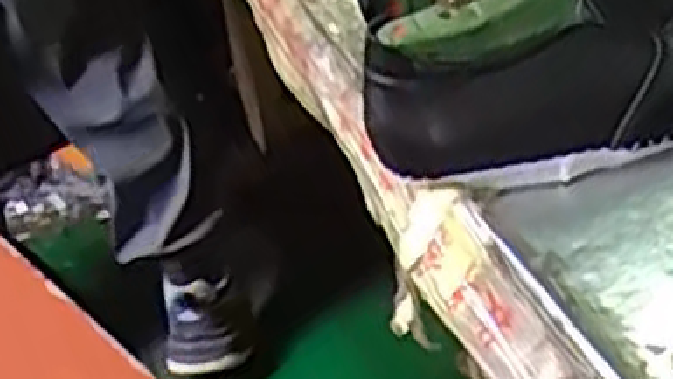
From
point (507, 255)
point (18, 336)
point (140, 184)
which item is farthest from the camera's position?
point (140, 184)

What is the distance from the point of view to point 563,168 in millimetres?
621

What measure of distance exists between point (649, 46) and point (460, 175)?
0.382ft

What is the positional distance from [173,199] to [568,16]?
0.863 m

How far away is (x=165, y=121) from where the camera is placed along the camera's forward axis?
1.335 m

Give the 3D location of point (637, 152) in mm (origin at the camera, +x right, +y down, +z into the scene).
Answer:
(153, -19, 625)

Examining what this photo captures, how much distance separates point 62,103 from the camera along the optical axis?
1363 mm

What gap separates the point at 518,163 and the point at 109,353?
34.0 cm

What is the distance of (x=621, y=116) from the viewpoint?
617 millimetres

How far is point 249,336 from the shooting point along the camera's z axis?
58.94 inches

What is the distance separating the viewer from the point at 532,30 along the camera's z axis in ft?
1.997

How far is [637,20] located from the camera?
2.024 ft

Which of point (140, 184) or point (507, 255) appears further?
point (140, 184)

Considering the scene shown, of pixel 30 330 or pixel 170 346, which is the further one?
pixel 170 346

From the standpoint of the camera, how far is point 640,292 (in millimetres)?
559

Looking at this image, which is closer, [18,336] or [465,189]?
[465,189]

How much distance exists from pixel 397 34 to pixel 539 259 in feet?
0.439

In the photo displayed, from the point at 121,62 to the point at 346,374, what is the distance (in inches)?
18.00

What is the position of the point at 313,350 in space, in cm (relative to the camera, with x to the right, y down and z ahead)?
(-2.8, 19.6, 149.8)

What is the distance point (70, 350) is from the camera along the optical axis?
2.688ft

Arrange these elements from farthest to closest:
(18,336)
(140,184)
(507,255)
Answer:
1. (140,184)
2. (18,336)
3. (507,255)

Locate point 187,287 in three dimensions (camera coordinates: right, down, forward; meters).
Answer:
(-0.176, 0.115, 1.442)

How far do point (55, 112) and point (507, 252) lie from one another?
0.897 metres
